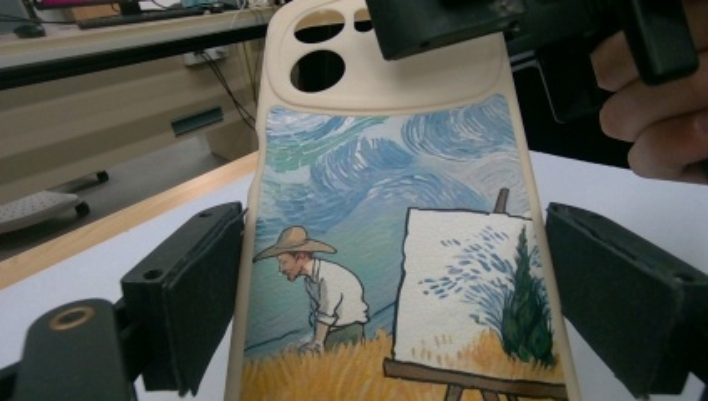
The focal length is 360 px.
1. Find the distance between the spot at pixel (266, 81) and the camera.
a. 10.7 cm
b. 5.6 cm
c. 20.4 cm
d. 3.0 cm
a
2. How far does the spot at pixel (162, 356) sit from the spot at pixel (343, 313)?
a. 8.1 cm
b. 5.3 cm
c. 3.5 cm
c
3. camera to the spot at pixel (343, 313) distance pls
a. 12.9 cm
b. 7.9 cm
b
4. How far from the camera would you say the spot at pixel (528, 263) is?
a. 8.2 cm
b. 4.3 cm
a
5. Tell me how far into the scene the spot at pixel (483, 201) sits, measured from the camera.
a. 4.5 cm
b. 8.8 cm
b
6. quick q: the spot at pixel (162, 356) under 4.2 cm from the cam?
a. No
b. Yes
a
